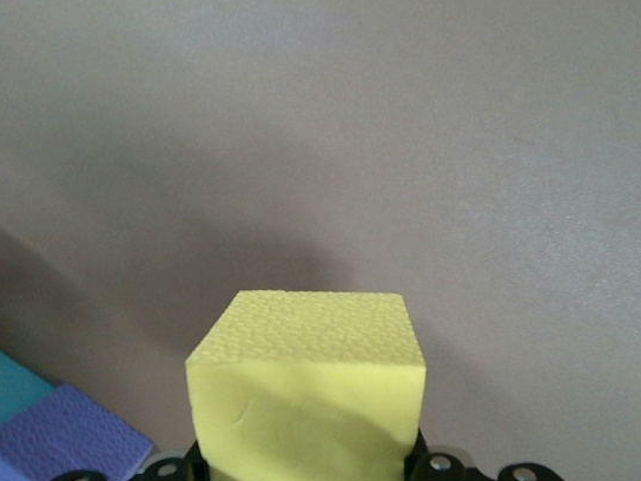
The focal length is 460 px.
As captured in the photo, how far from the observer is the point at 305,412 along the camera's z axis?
112 millimetres

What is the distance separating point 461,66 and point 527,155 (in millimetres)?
52

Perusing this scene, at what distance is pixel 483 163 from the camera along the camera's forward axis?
21.3 centimetres

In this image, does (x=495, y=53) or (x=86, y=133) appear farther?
(x=86, y=133)

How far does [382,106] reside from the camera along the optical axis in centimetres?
21.5

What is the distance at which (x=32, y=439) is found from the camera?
0.22 metres

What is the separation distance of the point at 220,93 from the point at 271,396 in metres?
0.16

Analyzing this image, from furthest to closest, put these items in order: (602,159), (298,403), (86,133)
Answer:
(86,133)
(602,159)
(298,403)

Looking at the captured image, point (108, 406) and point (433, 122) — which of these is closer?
point (433, 122)

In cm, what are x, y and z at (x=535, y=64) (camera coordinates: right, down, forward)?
(9.9, -8.1, 20.5)

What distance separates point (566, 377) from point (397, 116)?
154 millimetres

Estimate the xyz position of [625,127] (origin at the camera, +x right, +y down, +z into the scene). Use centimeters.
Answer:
(14.1, -5.2, 20.3)

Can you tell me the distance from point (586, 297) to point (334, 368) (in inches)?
6.45

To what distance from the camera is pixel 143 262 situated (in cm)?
23.8

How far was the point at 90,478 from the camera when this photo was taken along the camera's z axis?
0.11 metres

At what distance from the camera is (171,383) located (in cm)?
24.4

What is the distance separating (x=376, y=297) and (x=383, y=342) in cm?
3.8

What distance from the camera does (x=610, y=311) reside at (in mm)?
213

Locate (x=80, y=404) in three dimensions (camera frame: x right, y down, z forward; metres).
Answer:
(-0.127, 0.088, 0.246)

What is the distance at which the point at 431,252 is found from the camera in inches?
8.68

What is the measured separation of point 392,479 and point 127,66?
0.22 meters

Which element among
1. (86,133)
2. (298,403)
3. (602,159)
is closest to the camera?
(298,403)
